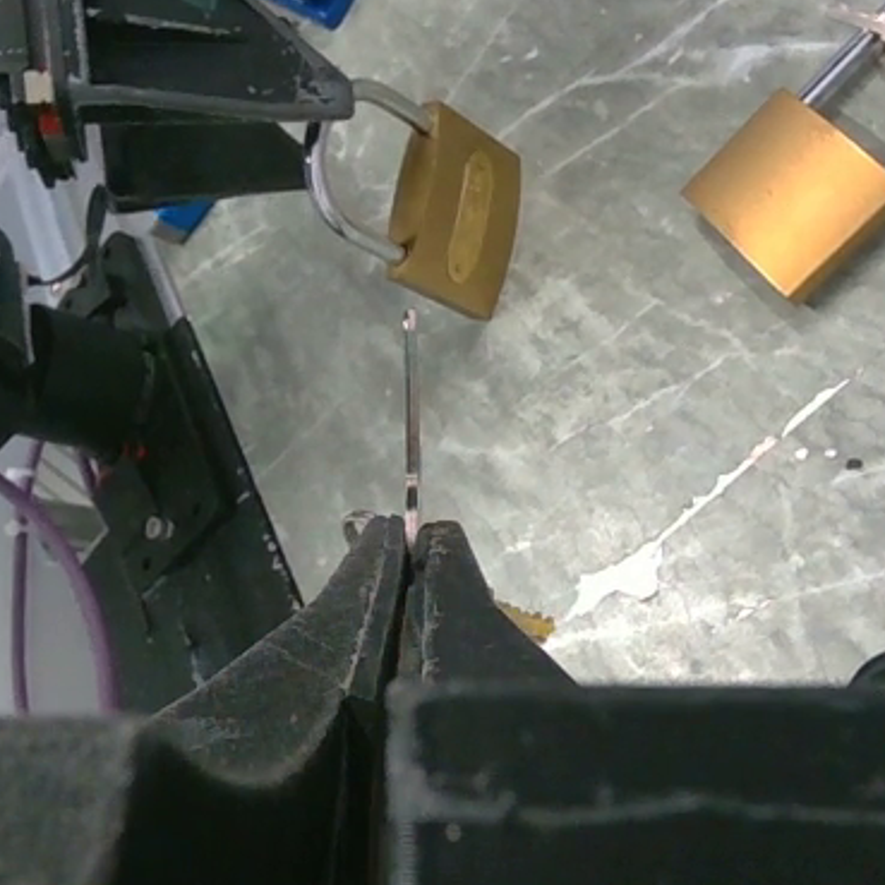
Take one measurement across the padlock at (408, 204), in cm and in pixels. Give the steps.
Actual size ≈ 6.1 cm
Edges: (382, 260), (454, 110)
Apparent size = √((454 − 382)² + (260 − 110)²) = 166 px
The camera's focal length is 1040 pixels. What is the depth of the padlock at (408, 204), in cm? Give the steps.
Depth = focal length × actual size / apparent size = 1040 × 6.1 / 166 = 38.2 cm
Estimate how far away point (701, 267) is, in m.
0.345
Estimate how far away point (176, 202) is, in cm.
38.3
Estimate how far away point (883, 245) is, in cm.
30.8
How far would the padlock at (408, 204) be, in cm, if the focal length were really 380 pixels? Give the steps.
Depth = focal length × actual size / apparent size = 380 × 6.1 / 166 = 14.0 cm
